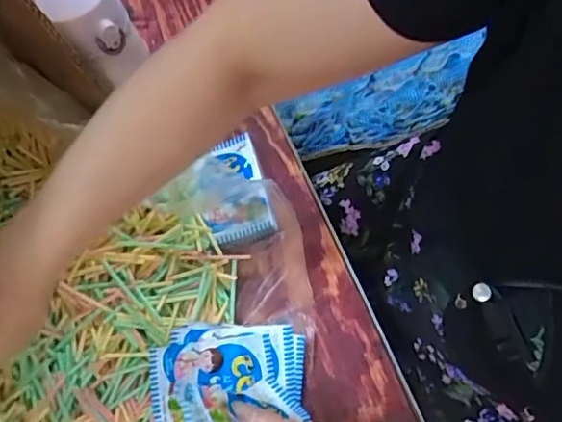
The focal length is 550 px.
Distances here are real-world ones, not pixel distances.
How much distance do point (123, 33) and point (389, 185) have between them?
0.300 meters

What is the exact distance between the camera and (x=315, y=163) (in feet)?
2.453

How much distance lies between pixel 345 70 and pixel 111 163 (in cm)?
16.4

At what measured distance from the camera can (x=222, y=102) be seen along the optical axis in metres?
0.363

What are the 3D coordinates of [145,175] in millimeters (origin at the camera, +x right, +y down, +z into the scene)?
(-91, -24, 376)

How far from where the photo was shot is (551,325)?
0.287 m

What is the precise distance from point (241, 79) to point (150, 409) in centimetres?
30.2

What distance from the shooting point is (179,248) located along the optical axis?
1.689 feet

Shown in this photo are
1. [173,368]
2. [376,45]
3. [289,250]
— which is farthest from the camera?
[289,250]

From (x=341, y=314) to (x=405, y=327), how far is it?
0.070 meters

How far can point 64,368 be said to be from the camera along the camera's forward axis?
501 mm

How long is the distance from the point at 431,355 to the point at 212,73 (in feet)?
1.098

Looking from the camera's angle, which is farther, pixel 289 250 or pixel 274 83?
pixel 289 250

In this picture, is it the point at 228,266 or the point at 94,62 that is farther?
the point at 228,266

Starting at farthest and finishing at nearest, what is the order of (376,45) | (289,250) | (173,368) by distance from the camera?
1. (289,250)
2. (173,368)
3. (376,45)

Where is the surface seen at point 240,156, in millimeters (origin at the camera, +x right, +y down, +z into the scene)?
(-41, -55, 560)

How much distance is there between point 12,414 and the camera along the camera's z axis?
1.538 feet

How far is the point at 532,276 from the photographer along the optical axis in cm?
29.3

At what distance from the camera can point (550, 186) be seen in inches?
10.74

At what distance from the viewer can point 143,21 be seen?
0.687 metres

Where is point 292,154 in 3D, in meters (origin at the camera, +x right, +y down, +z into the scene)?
(0.012, -0.060, 0.588)

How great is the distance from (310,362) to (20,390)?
254mm

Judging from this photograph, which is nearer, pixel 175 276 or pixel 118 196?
pixel 118 196
